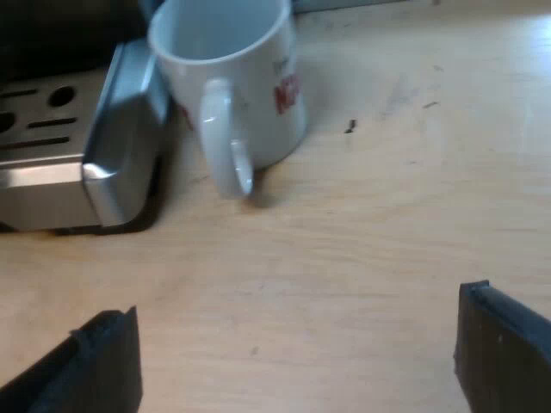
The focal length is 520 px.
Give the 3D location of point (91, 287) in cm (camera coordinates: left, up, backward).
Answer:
(11.9, -4.5, -32.8)

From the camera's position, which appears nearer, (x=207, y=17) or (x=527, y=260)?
(x=527, y=260)

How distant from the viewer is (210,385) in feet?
0.92

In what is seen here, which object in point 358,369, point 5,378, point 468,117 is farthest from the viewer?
point 468,117

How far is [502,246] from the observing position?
0.29m

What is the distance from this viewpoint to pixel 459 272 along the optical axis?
29.1 cm

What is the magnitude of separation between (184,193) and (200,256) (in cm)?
5.3

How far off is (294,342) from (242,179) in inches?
3.94

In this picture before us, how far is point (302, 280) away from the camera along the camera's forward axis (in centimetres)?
30.5

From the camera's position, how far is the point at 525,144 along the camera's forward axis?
331 mm

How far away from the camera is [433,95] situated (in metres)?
0.37

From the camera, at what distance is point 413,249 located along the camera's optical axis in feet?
1.00

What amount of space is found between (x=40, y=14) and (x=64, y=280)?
18.5 centimetres

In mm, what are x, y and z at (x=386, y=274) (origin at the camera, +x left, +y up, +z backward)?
(-59, -33, -298)

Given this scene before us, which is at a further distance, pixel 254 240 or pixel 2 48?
pixel 2 48

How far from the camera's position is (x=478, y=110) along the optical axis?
35.3 centimetres

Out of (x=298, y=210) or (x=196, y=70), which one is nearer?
(x=196, y=70)

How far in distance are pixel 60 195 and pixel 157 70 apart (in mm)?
109

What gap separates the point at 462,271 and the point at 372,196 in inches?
2.82

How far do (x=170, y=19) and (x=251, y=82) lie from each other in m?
0.07

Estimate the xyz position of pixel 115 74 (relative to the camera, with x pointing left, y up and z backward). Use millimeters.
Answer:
(111, 94, -352)

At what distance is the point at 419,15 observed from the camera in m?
0.42

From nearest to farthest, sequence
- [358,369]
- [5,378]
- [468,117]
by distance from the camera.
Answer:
[358,369], [5,378], [468,117]
